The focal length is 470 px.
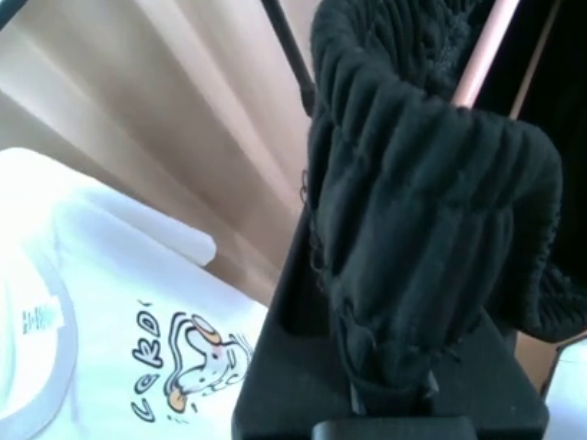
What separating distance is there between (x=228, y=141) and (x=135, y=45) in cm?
28.1

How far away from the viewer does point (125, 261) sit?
570 mm

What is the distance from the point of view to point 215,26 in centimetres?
81.2

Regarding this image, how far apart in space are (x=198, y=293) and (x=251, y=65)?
46.3 cm

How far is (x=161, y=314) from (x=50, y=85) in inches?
13.25

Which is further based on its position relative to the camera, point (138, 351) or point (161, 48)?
point (161, 48)

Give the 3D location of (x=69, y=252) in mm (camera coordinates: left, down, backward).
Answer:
(226, 33, -487)

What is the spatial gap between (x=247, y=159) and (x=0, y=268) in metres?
0.642

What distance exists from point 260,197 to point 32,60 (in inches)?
22.55

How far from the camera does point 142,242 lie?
62.9 centimetres

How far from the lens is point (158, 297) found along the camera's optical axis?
1.948 ft

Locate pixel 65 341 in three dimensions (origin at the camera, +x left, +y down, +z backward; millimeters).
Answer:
(189, 101, -400)

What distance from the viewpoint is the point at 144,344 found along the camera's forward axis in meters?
0.512

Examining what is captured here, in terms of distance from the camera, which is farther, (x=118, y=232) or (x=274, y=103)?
(x=274, y=103)

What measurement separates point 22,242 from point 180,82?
0.437 meters

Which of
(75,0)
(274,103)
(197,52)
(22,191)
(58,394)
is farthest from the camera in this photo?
(274,103)

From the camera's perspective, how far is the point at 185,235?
72.3 cm

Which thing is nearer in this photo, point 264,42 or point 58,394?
point 58,394

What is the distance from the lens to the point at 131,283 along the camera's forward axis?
559 millimetres

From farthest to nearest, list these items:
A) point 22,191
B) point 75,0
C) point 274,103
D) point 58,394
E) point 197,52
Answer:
1. point 274,103
2. point 197,52
3. point 75,0
4. point 22,191
5. point 58,394

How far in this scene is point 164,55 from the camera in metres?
0.748

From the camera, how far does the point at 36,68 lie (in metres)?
0.609

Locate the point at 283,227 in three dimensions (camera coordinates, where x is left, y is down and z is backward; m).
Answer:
(0.025, 0.017, -1.234)
